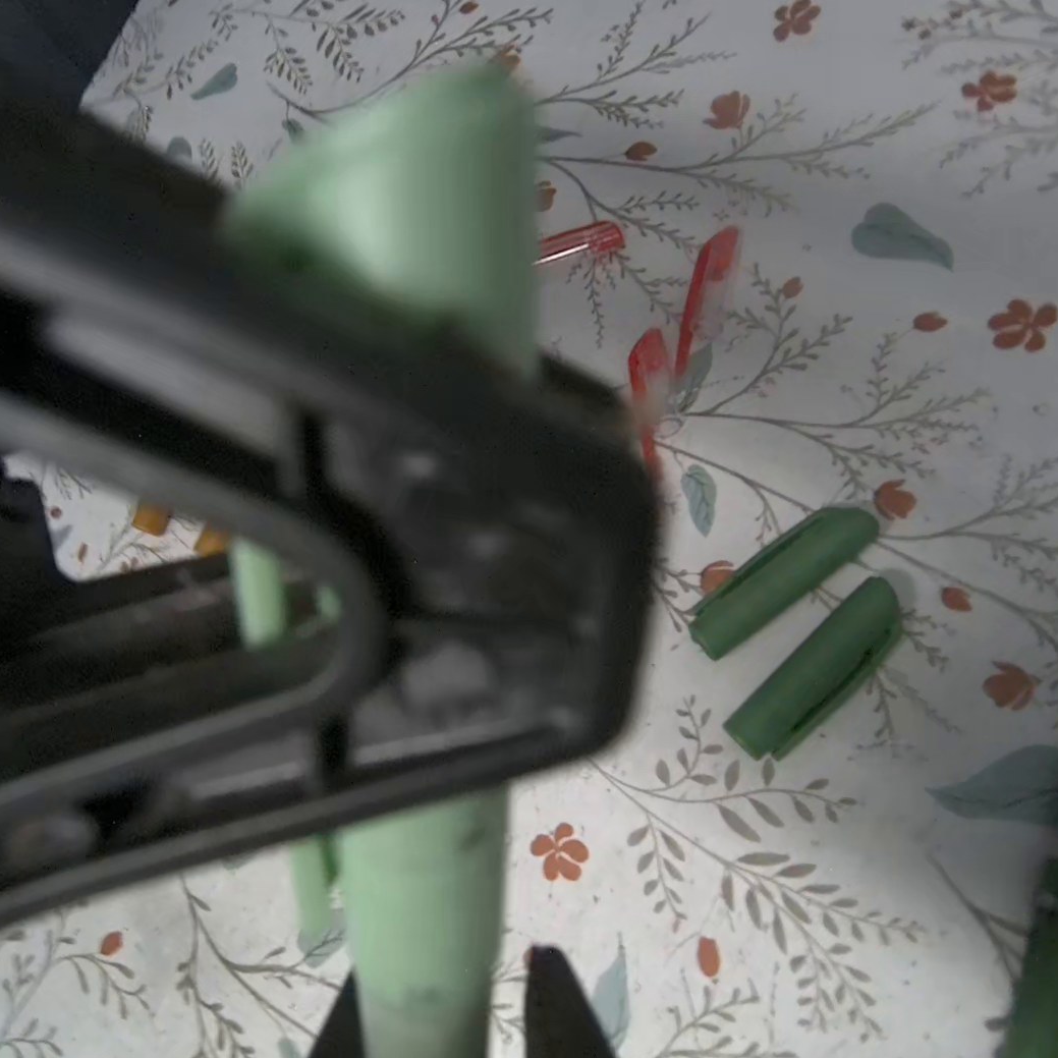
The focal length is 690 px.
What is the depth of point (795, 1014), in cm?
18.0
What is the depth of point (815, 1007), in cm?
17.9
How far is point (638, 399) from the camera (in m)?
0.238
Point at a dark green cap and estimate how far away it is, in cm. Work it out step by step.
Position in the image: (796, 562)
Edges: (695, 640), (863, 510)
Apparent span = sqrt((863 - 695)^2 + (640 - 510)^2) = 212 px
Physical span: about 5.8 cm
Distance from the camera = focal length * physical span / apparent span = 690 * 5.8 / 212 = 18.9 cm
